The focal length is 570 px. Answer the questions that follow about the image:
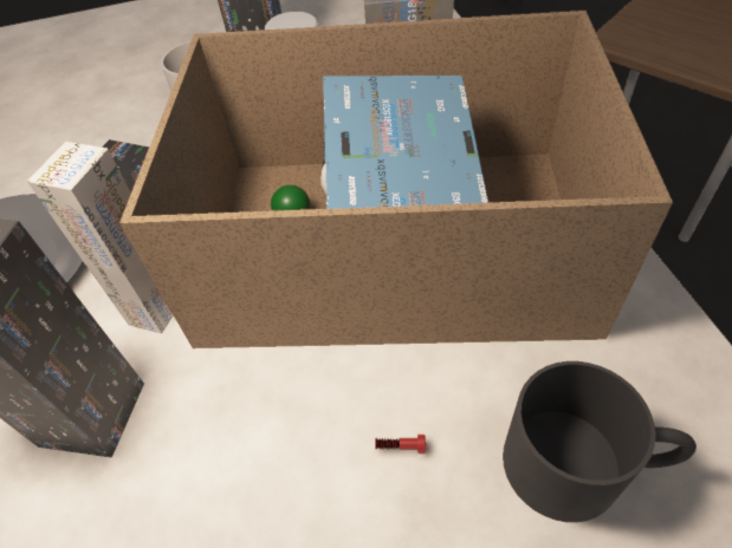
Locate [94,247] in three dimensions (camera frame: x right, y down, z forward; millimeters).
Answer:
(-218, -21, 460)

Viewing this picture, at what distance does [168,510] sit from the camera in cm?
44.5

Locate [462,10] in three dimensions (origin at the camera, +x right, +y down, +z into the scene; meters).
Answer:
(0.420, -1.143, 2.489)

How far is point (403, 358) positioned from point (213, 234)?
0.206 m

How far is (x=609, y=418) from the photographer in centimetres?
43.6

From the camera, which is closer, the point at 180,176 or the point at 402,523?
the point at 402,523

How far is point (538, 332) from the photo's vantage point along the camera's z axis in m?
0.508

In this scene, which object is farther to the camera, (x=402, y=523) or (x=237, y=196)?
(x=237, y=196)

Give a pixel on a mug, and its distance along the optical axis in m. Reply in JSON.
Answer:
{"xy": [582, 441], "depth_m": 0.454}

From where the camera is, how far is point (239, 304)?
18.95 inches

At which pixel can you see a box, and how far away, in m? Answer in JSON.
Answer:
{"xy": [96, 232], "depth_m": 0.440}

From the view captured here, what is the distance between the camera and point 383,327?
0.506 metres

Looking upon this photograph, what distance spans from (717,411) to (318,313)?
33.6cm

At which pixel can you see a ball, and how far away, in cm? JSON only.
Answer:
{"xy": [290, 199], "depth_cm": 59.7}

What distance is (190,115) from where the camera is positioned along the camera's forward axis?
537mm

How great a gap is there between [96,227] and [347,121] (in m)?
0.223

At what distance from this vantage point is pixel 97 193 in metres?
0.431

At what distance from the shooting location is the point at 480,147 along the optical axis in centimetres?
66.5

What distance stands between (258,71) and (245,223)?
25.8cm

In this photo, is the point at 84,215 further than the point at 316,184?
No
